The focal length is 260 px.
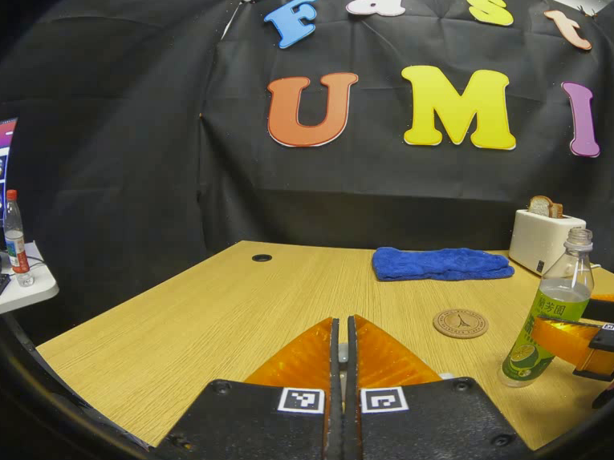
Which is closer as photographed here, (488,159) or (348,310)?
(348,310)

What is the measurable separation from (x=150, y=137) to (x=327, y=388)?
3.000ft

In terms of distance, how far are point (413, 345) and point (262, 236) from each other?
0.685 m

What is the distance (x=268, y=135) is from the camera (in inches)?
31.74

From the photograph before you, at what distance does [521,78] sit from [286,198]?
0.901 m

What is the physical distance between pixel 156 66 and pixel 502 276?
1.275 meters

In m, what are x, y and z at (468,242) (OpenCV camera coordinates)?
(0.468, 0.049, 0.643)

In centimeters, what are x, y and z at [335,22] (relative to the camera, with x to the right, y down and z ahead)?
(7.1, -89.3, 66.1)

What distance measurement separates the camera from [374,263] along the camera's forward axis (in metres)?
0.592

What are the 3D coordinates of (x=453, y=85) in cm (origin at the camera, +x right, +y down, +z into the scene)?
(42.4, -49.0, 55.4)

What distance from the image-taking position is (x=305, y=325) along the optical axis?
37.3 centimetres

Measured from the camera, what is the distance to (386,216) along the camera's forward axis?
0.712m

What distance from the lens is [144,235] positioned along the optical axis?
73.7cm

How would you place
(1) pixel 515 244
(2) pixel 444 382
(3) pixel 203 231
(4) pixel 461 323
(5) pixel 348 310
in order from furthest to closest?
(3) pixel 203 231, (1) pixel 515 244, (5) pixel 348 310, (4) pixel 461 323, (2) pixel 444 382

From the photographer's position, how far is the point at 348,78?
2.278ft

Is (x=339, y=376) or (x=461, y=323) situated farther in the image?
(x=461, y=323)

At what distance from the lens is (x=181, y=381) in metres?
0.222

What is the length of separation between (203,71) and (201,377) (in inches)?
42.91

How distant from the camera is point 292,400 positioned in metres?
0.068

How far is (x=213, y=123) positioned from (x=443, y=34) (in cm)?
90.1

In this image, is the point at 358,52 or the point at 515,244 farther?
the point at 358,52

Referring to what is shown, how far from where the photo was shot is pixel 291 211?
32.16 inches

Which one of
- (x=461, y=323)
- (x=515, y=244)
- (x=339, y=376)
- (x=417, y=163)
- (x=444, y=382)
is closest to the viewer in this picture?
(x=444, y=382)
